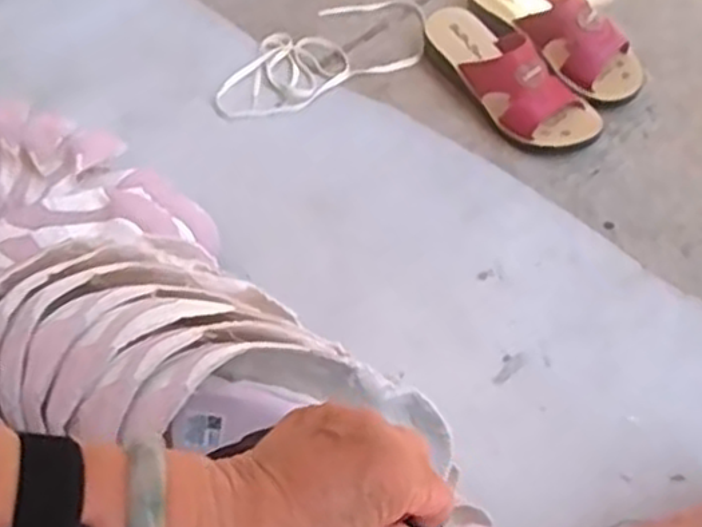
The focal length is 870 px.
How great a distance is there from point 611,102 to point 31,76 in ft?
2.08

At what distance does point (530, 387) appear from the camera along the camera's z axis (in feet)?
2.64

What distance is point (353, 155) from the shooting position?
36.36 inches

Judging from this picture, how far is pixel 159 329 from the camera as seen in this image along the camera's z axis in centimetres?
54.0

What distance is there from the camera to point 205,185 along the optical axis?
932mm

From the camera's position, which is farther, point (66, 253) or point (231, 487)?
point (66, 253)

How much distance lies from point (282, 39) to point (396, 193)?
0.800 ft

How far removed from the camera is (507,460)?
78.2cm

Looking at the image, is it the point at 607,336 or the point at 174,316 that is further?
the point at 607,336

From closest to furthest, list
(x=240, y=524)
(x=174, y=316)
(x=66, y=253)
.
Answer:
(x=240, y=524)
(x=174, y=316)
(x=66, y=253)

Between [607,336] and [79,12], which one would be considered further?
[79,12]

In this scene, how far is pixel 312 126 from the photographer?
37.24 inches

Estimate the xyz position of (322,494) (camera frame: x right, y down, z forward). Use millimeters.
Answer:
(-10, 86, 323)

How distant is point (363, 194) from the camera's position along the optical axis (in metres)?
0.90

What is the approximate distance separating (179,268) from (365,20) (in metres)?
0.52

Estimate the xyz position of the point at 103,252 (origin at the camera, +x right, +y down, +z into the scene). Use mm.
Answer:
(-172, -8, 610)

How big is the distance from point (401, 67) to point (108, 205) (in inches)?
15.16

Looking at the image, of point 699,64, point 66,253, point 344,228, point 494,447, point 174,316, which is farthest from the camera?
point 699,64

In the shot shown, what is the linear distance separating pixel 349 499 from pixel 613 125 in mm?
712

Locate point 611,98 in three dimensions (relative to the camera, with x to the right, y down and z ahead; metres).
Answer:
(0.275, -0.174, 0.932)

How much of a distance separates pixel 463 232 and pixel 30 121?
41.5 centimetres

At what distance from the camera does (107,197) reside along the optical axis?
0.78 metres

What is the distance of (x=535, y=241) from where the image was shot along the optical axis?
34.09 inches
